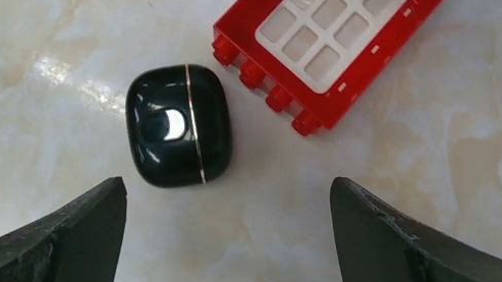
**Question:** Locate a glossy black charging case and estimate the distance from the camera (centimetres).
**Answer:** <176, 125>, 18.4 cm

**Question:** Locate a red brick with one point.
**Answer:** <342, 5>

